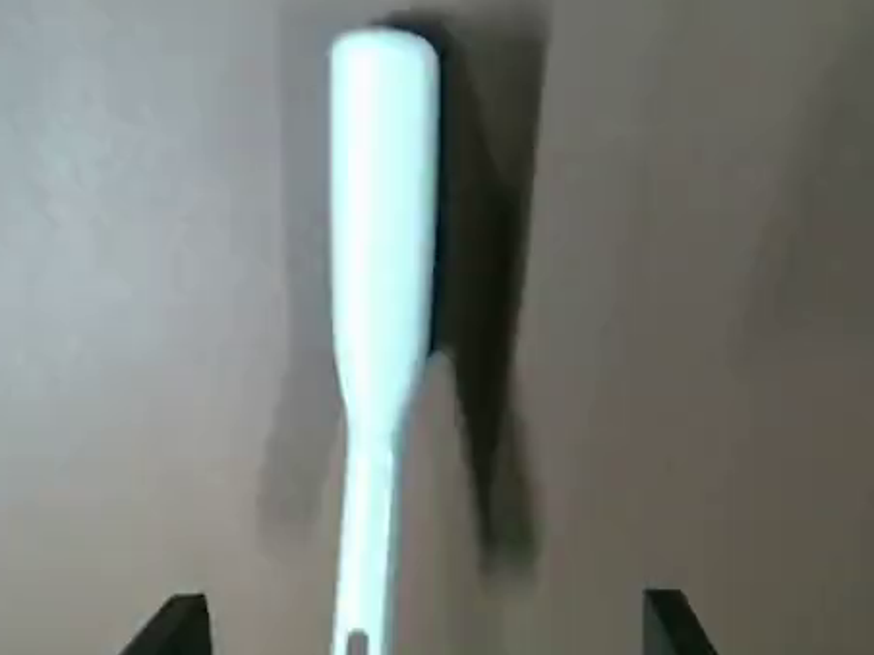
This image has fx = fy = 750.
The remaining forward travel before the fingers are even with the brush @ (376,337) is 14 cm.
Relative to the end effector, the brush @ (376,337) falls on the left.
